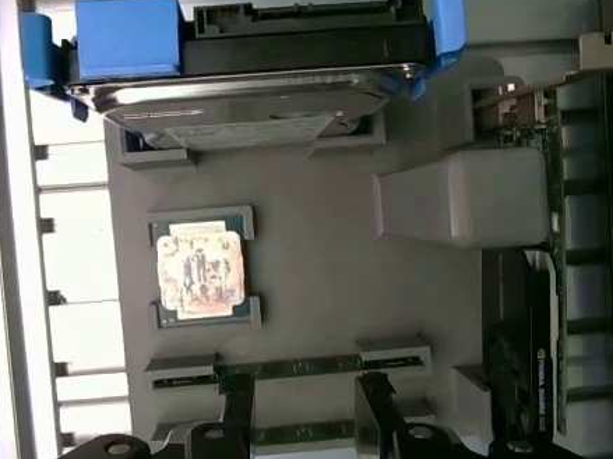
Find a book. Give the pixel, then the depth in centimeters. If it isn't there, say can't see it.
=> can't see it
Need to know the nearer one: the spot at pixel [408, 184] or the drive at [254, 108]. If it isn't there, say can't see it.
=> The drive at [254, 108]
